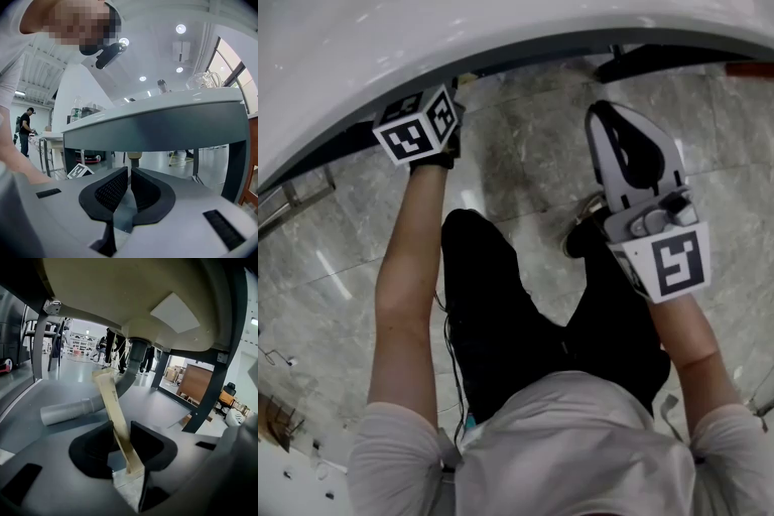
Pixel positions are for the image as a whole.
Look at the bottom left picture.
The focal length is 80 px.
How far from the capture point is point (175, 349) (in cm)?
38.6

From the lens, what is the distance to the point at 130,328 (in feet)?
0.463

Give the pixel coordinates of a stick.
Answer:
(107, 394)

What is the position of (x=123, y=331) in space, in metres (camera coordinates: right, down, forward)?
(-0.012, -0.149, 0.177)

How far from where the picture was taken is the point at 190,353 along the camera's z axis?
0.320 m

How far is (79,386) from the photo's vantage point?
253mm

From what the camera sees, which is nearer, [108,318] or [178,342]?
[108,318]

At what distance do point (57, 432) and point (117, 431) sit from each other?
10.3 centimetres

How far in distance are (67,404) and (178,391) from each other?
1052mm

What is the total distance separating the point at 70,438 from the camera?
8.7cm

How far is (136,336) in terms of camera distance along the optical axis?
143mm

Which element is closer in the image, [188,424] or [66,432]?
[66,432]

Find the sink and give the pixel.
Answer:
(112, 298)

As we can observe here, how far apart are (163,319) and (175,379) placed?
11.942 feet

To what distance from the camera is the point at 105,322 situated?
210 millimetres

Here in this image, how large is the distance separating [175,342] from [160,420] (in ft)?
0.796

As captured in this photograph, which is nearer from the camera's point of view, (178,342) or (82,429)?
(82,429)

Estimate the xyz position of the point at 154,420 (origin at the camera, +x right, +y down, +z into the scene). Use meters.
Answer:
(0.071, 0.092, 0.199)

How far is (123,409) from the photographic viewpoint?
21.2cm
